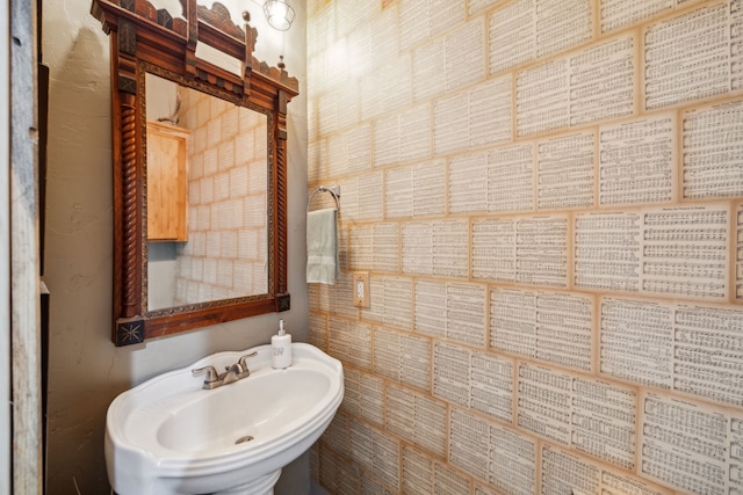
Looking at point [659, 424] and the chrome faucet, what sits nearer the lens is point [659, 424].
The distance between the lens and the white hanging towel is 1348 mm.
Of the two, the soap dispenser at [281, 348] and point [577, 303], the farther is the soap dispenser at [281, 348].
